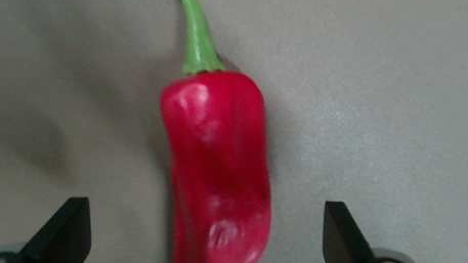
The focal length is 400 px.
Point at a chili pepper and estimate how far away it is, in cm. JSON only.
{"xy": [212, 110], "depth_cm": 14.4}
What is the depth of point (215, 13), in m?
0.167
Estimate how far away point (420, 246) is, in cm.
20.0
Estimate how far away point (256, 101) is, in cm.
15.6
